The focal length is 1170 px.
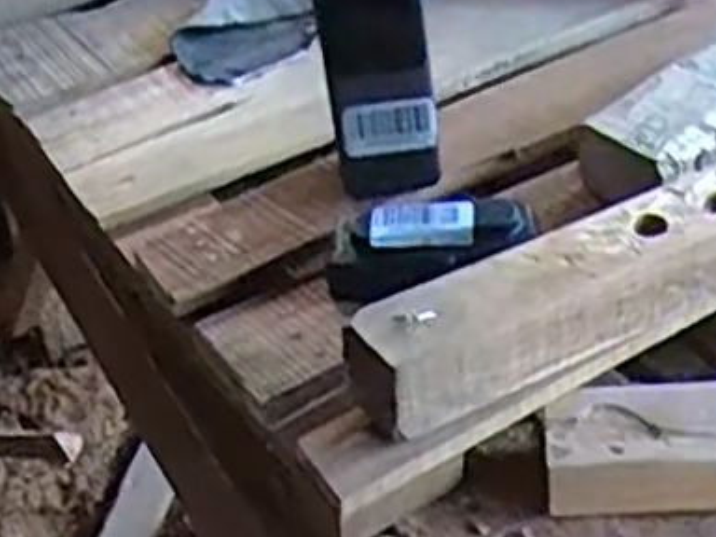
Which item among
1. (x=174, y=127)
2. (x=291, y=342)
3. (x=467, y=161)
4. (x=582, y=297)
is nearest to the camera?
(x=582, y=297)

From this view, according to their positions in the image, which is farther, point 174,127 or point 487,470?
point 174,127

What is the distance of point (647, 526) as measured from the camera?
1.649ft

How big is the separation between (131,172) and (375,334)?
26.8 centimetres

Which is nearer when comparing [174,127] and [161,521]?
[174,127]

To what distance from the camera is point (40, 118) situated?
2.483 feet

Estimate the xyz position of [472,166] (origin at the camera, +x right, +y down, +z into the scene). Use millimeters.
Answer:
(64, -57, 649)

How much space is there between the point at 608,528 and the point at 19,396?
120.5 centimetres

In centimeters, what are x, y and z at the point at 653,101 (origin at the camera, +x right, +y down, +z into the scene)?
(15.6, -8.8, 60.6)

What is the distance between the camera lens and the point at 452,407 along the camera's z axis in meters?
0.500

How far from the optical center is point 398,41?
56.1 centimetres

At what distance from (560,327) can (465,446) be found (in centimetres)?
6.6

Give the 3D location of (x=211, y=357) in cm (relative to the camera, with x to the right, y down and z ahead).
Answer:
(-6.8, 4.1, 55.4)

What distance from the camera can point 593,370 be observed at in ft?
1.737

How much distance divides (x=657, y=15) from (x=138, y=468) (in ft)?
2.821

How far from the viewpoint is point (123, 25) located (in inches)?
32.85

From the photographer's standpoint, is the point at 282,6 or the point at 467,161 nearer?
the point at 467,161

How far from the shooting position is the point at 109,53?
2.657 ft

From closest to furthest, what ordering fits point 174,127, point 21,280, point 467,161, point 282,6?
point 467,161 < point 174,127 < point 282,6 < point 21,280

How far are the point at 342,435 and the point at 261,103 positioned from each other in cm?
29.0

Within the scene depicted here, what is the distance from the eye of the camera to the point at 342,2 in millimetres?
558

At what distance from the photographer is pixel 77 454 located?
4.598ft

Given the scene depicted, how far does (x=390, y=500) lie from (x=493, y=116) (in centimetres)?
24.9
